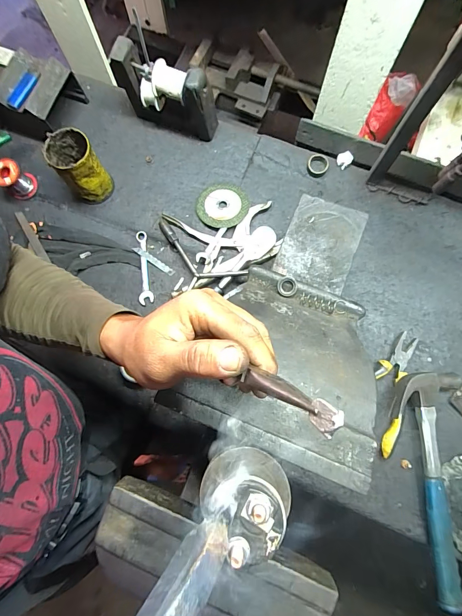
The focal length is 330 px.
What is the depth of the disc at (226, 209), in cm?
61.9
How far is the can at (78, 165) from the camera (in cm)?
58.7
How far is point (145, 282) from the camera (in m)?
0.607
